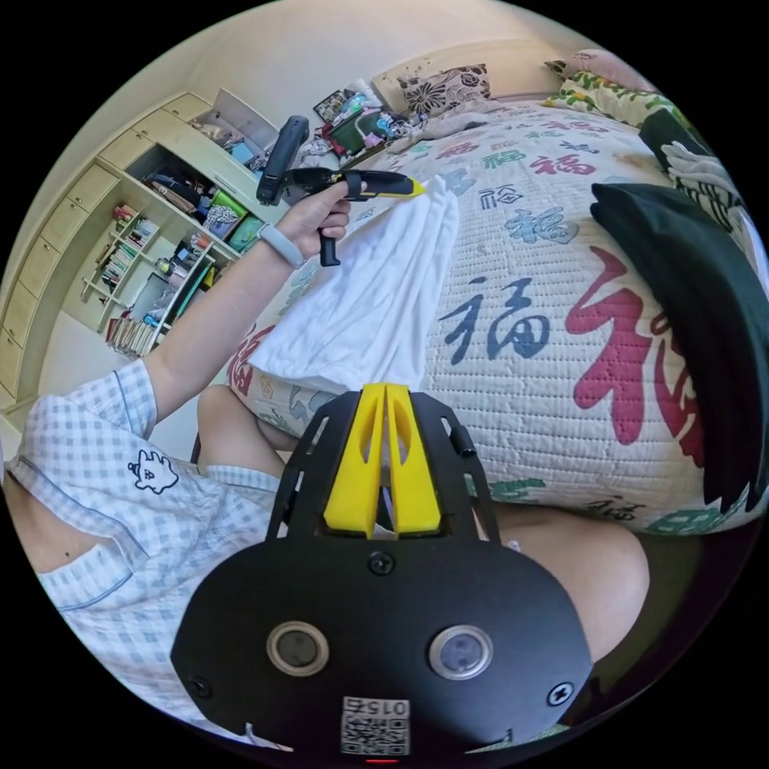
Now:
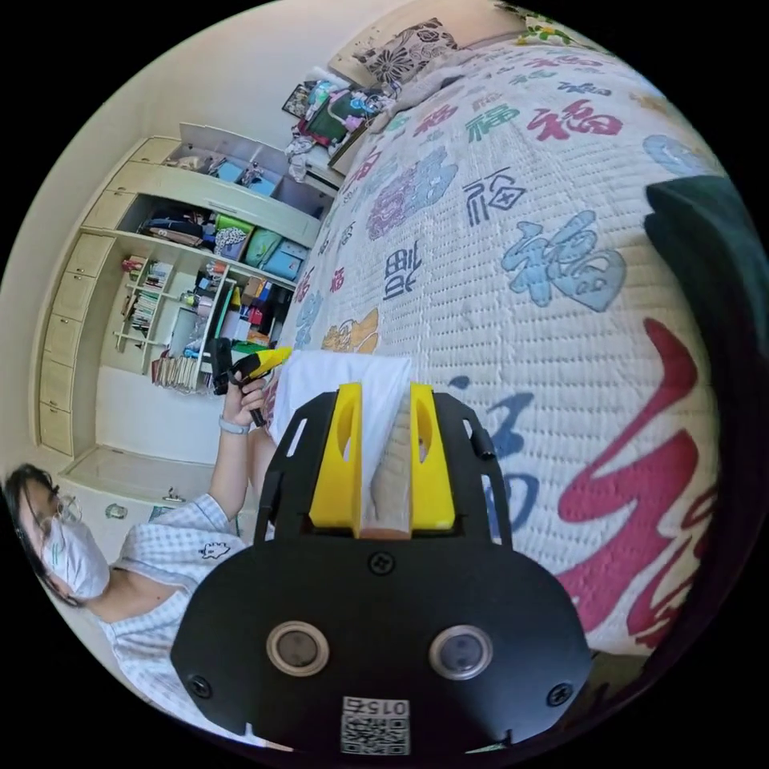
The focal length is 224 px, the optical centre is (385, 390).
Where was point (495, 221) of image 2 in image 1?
[500, 208]
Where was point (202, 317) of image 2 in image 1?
[172, 287]
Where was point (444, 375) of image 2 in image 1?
[465, 279]
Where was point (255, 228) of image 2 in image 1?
[247, 214]
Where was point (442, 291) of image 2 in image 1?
[462, 239]
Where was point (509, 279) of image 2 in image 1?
[509, 233]
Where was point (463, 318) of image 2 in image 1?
[478, 250]
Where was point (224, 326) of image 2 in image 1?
[190, 303]
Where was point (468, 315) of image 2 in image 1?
[482, 248]
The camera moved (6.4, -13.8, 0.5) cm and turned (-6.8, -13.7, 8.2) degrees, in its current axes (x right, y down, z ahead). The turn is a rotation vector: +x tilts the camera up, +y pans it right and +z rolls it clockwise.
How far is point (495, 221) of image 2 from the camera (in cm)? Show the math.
Match in image 1: (500, 208)
Lens distortion: too large to triangulate
Estimated depth ≈ 13.8 cm
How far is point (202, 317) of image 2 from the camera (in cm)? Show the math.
Match in image 1: (172, 287)
Lens distortion: too large to triangulate
Estimated depth ≈ 152.1 cm
